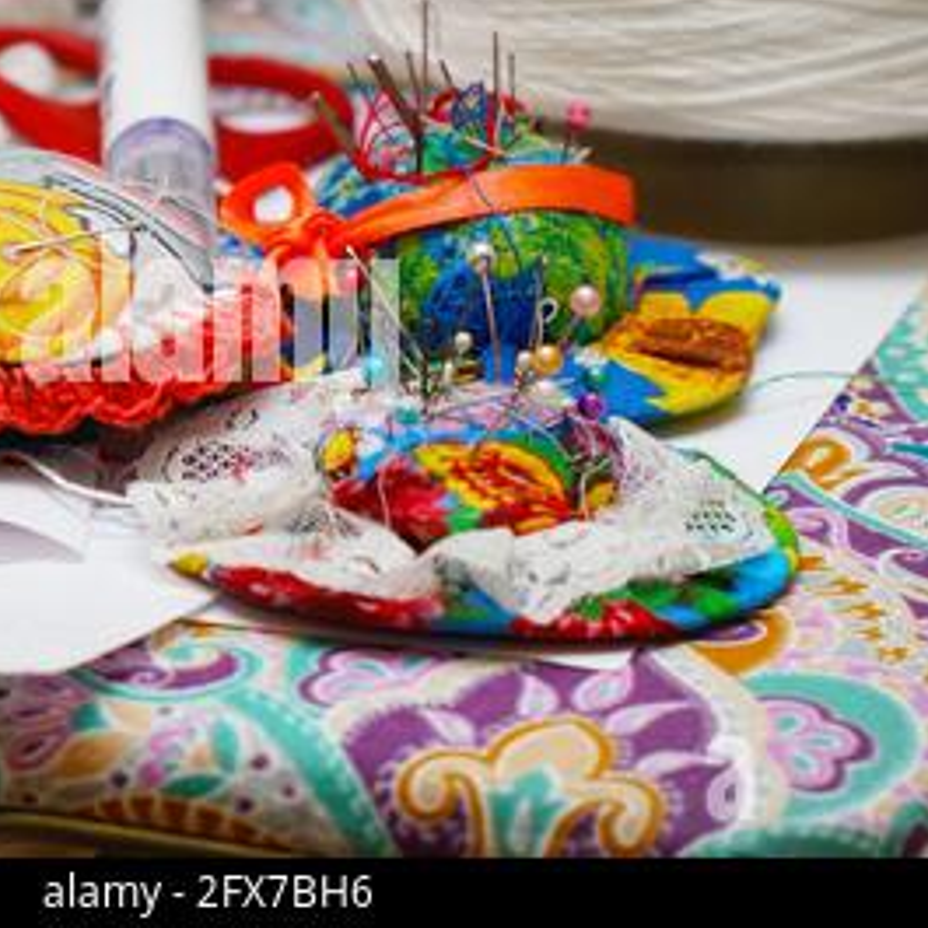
Prompt: how far apart the orange ribbon at 407,211 and the white lace trim at 323,544
(Unit: cm) Tell me briefly.
Response: It's about 7.1 cm.

Prompt: ok so the orange ribbon at 407,211 and the red handled scissors at 89,113, which one is further away from the camera in this shot
Tell me briefly.
Response: The red handled scissors, by depth.

Prompt: Give me the range from the camera to the white lace trim at 323,544. (Unit: cm) Tell me briefly.
Response: Maybe 43.3 cm.

